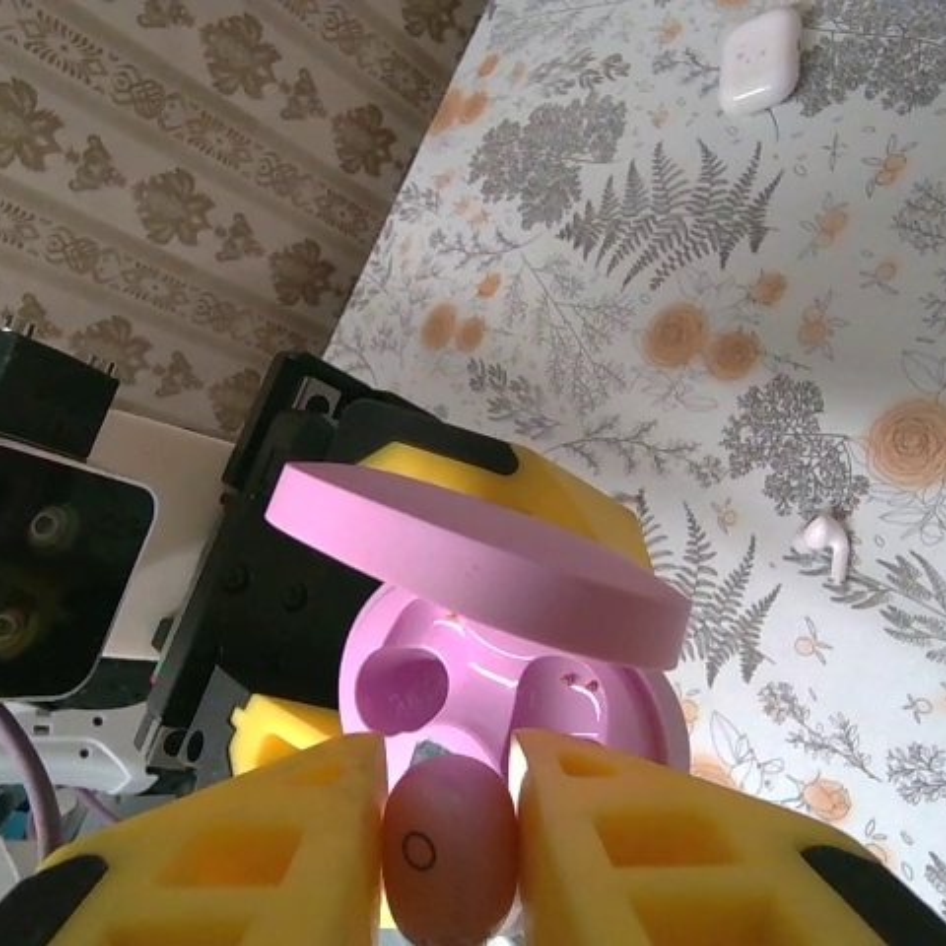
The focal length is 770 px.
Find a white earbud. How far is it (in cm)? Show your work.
Location: (824, 533)
Edge pixels: (806, 525), (848, 567)
Apparent span = sqrt((848 - 806)^2 + (567 - 525)^2) = 59 px
True span ≈ 2.6 cm
Distance = focal length * true span / apparent span = 770 * 2.6 / 59 = 33.9 cm
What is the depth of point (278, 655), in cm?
16.4
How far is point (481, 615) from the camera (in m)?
0.078
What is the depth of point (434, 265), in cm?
63.9
